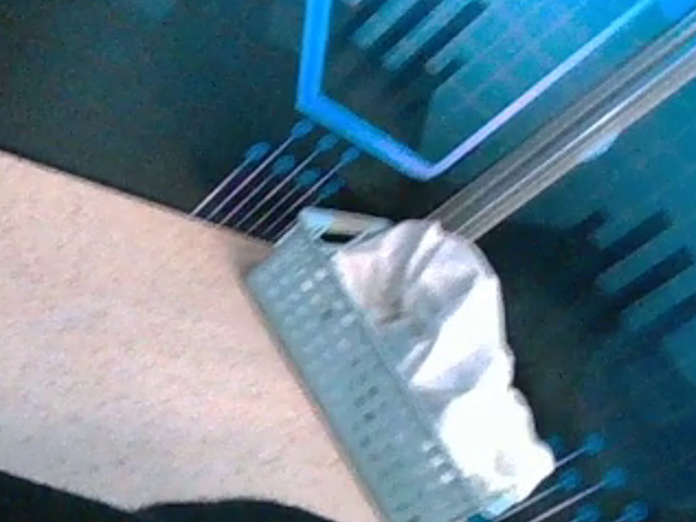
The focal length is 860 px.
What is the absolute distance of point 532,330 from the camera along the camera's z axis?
87.0 centimetres

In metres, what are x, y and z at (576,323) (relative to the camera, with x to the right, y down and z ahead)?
(0.224, 0.063, 0.848)

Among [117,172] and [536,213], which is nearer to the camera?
[117,172]

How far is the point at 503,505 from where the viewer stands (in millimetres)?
685

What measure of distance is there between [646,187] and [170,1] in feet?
1.626

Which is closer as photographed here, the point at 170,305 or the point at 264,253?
the point at 170,305

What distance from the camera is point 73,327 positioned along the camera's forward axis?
539 millimetres

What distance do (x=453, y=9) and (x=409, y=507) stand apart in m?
0.394

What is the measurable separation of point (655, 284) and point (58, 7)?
0.574m

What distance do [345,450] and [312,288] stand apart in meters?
0.138

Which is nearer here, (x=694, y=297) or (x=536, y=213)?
(x=694, y=297)

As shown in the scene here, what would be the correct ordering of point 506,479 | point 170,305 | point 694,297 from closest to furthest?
point 170,305, point 506,479, point 694,297

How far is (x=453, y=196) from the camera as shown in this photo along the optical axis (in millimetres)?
919

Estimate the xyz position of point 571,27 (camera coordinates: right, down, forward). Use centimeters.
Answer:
(19.3, -20.1, 77.0)

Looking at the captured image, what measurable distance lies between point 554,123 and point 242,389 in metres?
0.436

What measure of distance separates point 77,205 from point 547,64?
437mm

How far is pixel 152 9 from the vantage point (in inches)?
22.26

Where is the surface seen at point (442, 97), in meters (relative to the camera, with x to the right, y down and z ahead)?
(0.082, -0.142, 0.773)

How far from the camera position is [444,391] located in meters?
0.705

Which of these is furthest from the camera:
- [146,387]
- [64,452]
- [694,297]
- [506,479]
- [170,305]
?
[694,297]

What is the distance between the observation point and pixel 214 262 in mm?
732

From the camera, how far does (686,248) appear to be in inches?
31.77

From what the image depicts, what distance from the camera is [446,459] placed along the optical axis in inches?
25.78
